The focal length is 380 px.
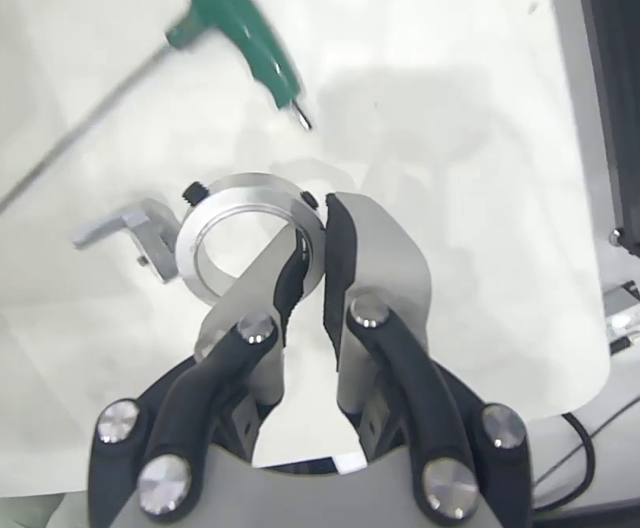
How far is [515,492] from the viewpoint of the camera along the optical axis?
6.6cm

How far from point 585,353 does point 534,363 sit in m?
0.026

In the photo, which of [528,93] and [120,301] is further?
[120,301]

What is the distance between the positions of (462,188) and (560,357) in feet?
0.353

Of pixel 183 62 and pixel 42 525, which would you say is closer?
pixel 183 62

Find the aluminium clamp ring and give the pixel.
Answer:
(190, 245)

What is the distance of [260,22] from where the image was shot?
13.4cm

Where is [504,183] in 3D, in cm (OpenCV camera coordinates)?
(8.0, -3.5, 16.1)

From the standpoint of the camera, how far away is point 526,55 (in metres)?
0.138

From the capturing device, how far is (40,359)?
250mm

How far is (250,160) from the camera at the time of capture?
0.172m

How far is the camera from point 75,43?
158 mm

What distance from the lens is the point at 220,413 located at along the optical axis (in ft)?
0.247

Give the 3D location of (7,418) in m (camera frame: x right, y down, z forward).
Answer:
(-0.240, 0.119, 0.283)

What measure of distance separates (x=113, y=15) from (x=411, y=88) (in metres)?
0.134

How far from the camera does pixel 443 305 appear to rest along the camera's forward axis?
0.191 meters

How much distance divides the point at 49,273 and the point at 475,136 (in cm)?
24.3
